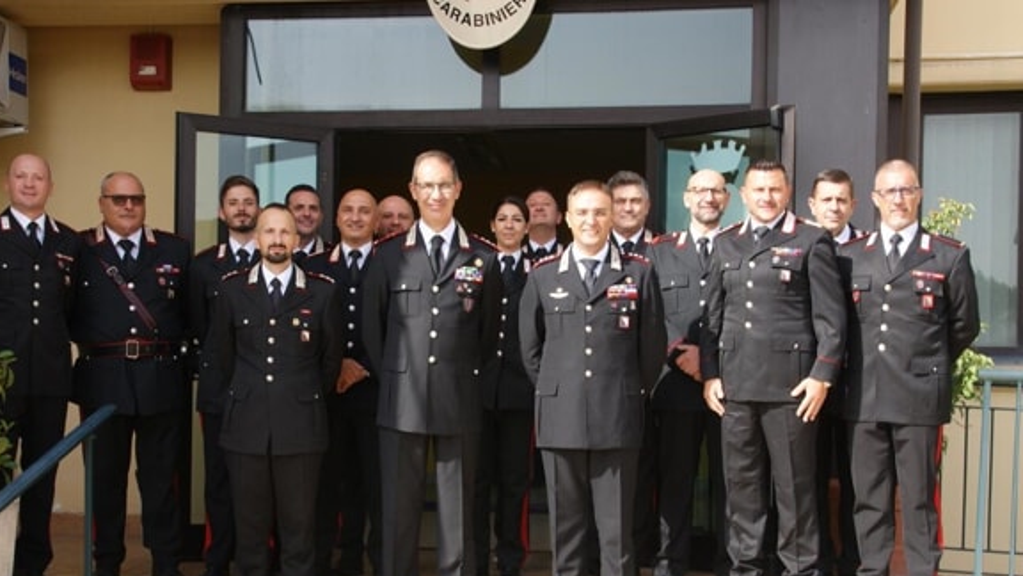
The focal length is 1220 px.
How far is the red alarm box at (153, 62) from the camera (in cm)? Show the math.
Edges: (151, 32), (151, 91)
Actual size ~ 33.8 cm
Size in the image = 91 - 32 = 59 px
Distance from the camera = focal length * actual size / size in the image = 1220 * 33.8 / 59 = 698.9 cm
